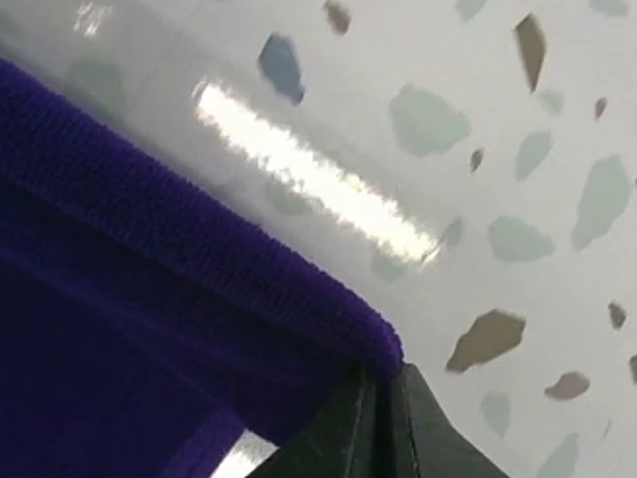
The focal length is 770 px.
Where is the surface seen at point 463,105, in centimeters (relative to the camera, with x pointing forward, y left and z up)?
(19.5, -3.7, 3.4)

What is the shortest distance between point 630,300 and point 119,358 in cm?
14.5

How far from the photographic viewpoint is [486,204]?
0.202 metres

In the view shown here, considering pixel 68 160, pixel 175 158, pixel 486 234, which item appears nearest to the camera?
pixel 68 160

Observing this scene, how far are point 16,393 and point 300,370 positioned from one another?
6.4 cm

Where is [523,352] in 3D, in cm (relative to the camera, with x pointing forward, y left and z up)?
(21.4, -5.9, -3.3)

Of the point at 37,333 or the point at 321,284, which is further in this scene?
the point at 37,333

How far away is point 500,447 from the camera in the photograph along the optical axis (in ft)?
0.717

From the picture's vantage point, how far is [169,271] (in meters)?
0.142

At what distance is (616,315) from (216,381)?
12.6 centimetres

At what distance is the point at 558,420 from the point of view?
0.221 meters

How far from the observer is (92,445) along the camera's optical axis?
172 mm

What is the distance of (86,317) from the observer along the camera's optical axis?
0.159 m

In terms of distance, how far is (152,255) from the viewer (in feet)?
0.462

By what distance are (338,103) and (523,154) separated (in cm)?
5.2

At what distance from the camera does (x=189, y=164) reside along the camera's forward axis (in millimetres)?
184

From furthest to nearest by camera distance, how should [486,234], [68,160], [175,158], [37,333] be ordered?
[486,234] > [175,158] > [37,333] > [68,160]

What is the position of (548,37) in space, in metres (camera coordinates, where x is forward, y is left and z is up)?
(0.197, -0.060, 0.052)

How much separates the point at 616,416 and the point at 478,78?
0.113 m

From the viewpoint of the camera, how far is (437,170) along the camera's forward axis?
7.77 inches

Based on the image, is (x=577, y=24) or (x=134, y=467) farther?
(x=577, y=24)

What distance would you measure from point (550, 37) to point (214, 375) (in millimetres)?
121

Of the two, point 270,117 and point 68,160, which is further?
point 270,117
